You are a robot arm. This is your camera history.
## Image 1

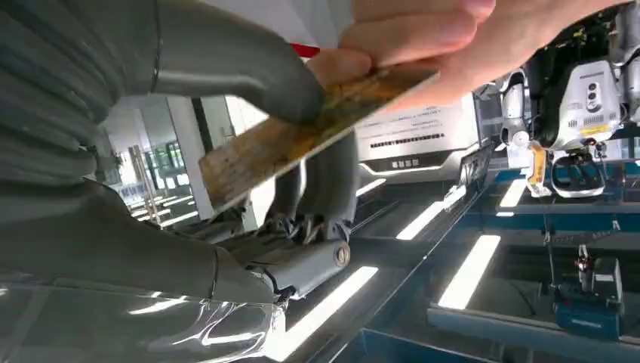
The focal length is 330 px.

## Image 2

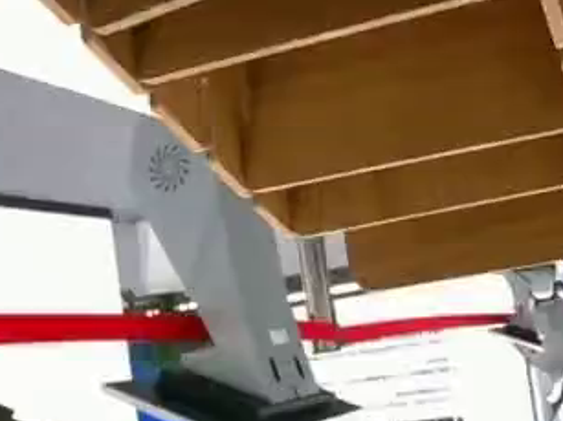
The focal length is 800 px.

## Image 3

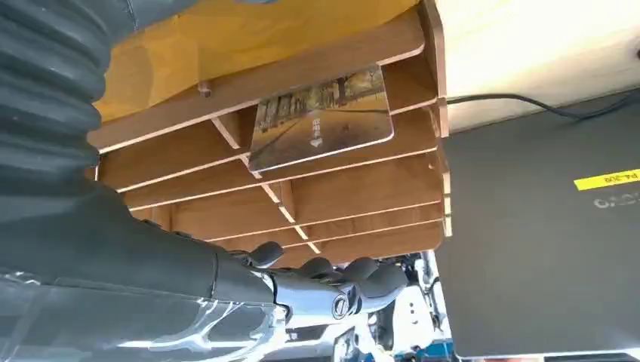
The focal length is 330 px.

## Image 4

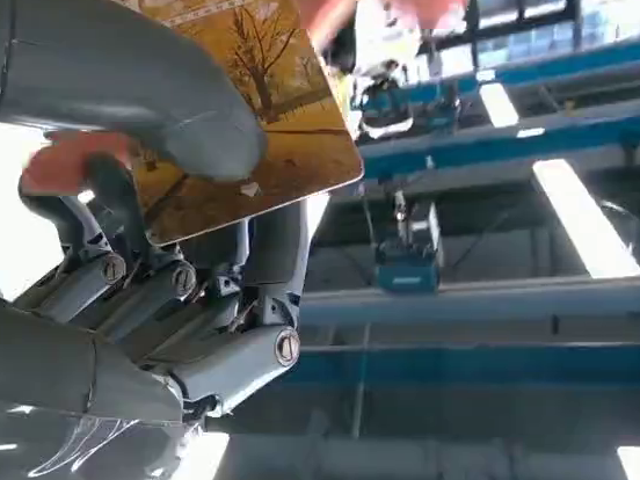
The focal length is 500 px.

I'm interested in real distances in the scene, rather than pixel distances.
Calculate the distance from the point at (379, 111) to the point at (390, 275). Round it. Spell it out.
Two feet.
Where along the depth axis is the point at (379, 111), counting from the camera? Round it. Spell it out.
Seven feet.
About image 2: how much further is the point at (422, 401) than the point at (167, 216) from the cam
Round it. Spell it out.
Twenty feet.
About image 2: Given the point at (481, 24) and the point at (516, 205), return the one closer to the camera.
The point at (481, 24).
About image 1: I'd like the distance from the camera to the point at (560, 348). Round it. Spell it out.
Six feet.
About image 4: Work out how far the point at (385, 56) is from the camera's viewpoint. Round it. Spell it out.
Six feet.
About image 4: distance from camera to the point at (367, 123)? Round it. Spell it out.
Seven feet.
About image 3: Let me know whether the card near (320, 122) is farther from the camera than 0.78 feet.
No.
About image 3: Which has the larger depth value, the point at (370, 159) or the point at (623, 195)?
The point at (623, 195).
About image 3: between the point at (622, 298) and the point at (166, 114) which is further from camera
The point at (622, 298).
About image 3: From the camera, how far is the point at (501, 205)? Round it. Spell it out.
One foot.
